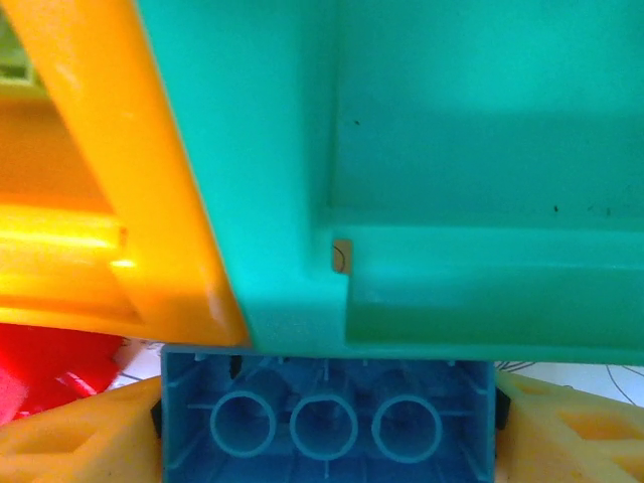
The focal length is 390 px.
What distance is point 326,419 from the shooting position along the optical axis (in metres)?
0.082

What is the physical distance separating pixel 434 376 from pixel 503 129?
0.059 metres

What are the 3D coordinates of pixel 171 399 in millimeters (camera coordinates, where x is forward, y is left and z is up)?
(75, 29, -30)

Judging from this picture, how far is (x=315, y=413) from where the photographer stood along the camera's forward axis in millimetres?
82

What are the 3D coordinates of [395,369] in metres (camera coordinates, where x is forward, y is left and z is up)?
(0.083, -0.015, -0.027)

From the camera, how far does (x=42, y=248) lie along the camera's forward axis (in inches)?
2.15

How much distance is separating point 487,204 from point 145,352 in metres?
0.093

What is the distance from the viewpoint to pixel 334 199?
95mm

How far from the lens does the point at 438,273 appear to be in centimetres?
5.1

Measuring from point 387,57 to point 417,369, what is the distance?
0.072 metres

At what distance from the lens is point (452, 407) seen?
7.8 centimetres

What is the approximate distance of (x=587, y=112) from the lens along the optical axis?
9.1cm

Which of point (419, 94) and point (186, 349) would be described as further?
point (419, 94)

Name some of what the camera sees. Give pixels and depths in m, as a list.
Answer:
- blue brick [327,387]: 0.076 m
- green bin [483,121]: 0.093 m

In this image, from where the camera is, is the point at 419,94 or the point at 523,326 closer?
the point at 523,326

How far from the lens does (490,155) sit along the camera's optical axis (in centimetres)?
9.3

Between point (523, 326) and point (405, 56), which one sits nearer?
point (523, 326)
